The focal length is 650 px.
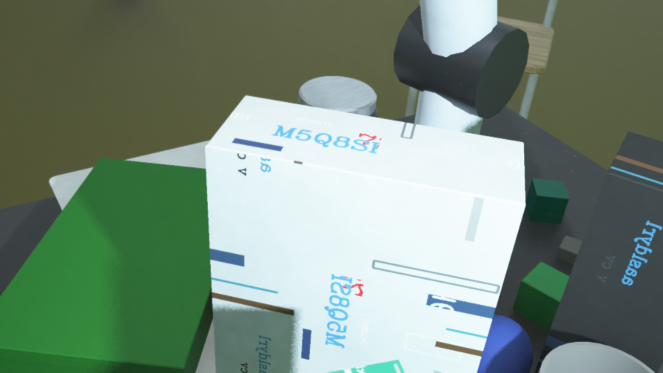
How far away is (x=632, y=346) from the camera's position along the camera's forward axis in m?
0.454

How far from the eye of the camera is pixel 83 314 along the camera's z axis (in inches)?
19.49

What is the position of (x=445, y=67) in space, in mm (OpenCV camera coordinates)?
(101, -105, 575)

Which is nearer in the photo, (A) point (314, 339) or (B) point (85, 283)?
(A) point (314, 339)

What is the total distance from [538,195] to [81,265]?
44.8cm

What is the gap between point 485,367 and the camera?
18.79 inches

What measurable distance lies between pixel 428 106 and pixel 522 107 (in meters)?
1.638

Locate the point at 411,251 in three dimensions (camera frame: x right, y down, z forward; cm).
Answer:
(4.1, 3.3, 33.6)

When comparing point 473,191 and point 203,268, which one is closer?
point 473,191

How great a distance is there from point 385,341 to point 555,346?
0.591 ft

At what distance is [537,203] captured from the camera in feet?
2.245

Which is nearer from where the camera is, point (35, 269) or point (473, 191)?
point (473, 191)

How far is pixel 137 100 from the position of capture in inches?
104.89

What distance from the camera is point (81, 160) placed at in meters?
2.269

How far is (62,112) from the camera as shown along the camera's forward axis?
2.542 metres

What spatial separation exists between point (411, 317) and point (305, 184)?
99mm

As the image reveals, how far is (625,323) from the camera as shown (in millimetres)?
448
